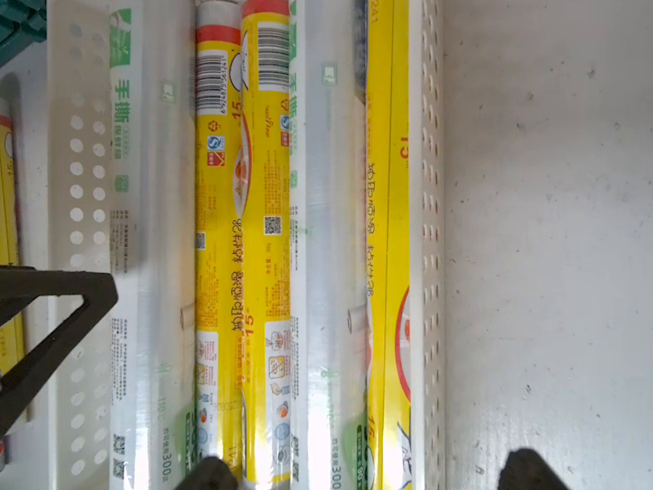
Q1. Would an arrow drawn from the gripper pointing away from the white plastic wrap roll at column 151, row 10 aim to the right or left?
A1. right

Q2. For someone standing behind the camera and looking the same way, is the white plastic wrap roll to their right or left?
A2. left

